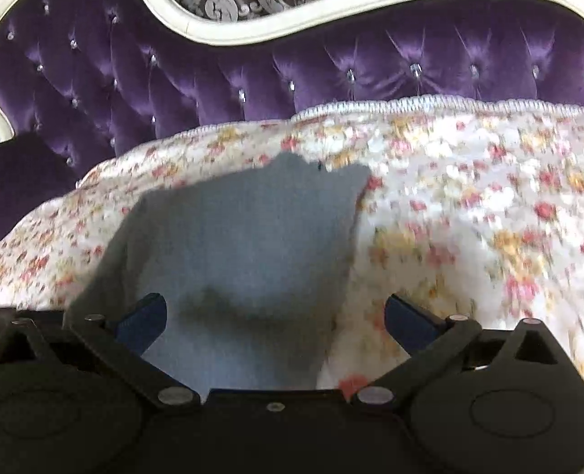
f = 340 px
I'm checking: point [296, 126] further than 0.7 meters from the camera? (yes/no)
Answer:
no
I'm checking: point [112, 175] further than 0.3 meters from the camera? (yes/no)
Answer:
yes
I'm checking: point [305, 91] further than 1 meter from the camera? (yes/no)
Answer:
no
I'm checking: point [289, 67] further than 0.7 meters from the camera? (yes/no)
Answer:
no
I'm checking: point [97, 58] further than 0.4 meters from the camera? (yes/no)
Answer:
yes
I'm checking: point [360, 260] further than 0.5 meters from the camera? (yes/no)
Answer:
no
